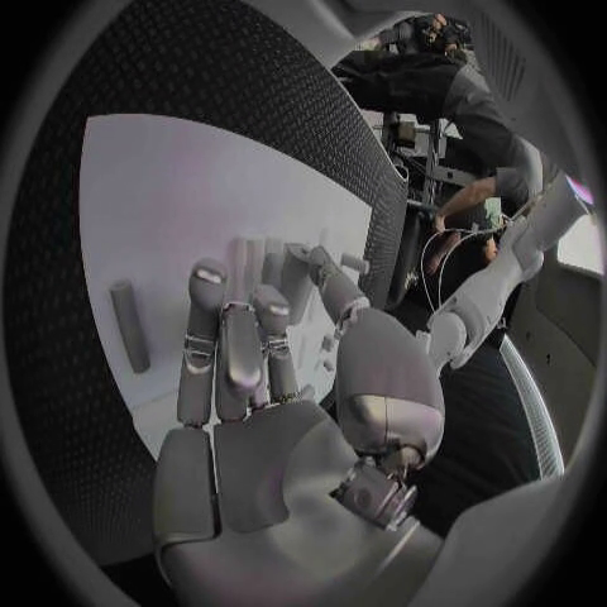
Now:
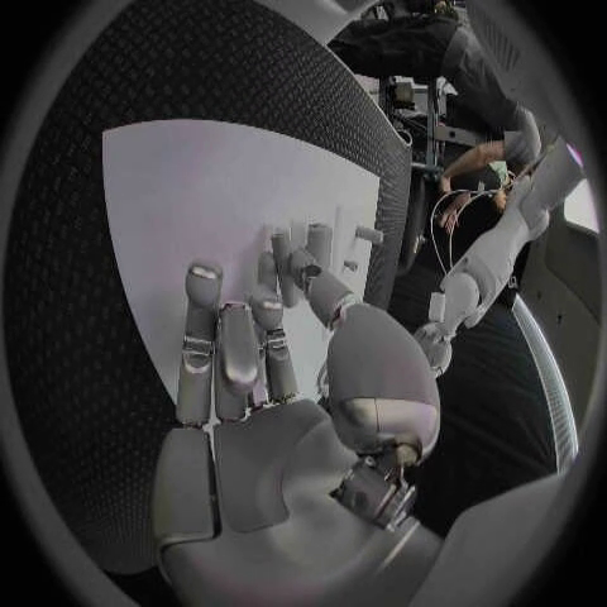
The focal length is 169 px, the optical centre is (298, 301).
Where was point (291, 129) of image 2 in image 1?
[287, 147]
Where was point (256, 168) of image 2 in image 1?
[245, 180]
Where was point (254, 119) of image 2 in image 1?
[250, 131]
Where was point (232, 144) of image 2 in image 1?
[223, 152]
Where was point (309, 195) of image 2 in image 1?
[298, 215]
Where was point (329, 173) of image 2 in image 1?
[321, 197]
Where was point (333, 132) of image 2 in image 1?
[329, 156]
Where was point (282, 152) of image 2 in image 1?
[274, 168]
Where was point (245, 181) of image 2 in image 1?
[233, 191]
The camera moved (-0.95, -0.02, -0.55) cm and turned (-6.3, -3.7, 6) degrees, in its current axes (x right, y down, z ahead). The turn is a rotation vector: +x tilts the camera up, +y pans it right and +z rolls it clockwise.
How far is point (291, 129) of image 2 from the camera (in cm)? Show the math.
Same point in image 1: (287, 147)
Lens distortion: too large to triangulate
Depth by eye ≈ 12.5 cm
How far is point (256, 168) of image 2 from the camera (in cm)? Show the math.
Same point in image 1: (245, 180)
Lens distortion: too large to triangulate
Depth by eye ≈ 11.5 cm
